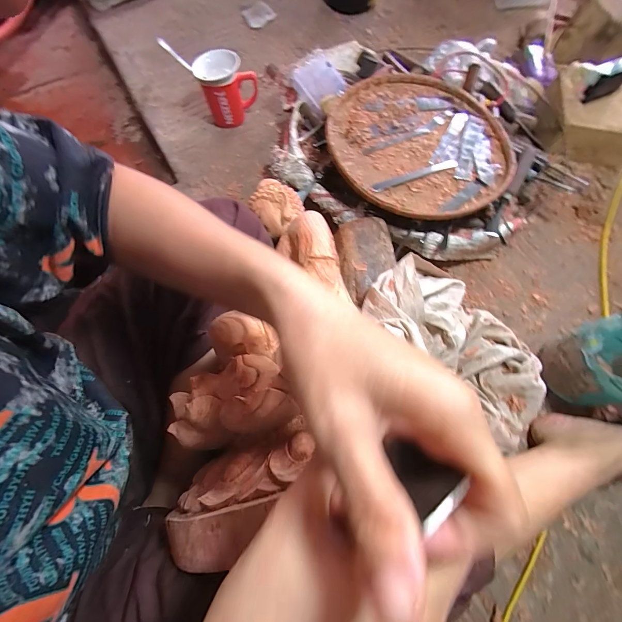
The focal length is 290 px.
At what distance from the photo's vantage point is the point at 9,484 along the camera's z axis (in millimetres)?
177

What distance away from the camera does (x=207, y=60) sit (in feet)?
1.89

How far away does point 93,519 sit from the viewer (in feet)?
0.70

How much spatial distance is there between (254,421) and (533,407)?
1.156 ft

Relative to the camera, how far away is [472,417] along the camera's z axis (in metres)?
0.10

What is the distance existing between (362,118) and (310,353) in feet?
1.70

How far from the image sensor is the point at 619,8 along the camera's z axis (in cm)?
61.3

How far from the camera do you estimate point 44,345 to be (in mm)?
234

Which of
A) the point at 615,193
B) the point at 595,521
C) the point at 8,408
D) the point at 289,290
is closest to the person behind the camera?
the point at 289,290

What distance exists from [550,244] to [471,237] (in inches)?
8.12

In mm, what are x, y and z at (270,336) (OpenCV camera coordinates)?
(-32, 20, 233)

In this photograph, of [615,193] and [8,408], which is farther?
[615,193]

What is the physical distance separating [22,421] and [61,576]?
0.320ft

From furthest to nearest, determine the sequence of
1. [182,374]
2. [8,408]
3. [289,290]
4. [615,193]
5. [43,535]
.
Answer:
[615,193] → [182,374] → [43,535] → [8,408] → [289,290]

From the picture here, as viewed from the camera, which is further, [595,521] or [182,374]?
[595,521]

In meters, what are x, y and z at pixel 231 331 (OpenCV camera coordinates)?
(-0.062, 0.016, 0.229)

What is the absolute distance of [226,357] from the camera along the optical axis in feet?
0.76

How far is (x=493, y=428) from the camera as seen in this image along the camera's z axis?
0.36 metres

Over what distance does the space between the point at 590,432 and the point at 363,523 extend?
445mm

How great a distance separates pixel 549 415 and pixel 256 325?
441 millimetres

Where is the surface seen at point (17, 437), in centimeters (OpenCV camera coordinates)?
(-17.6, 7.6, 17.7)

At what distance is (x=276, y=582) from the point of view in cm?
10.5
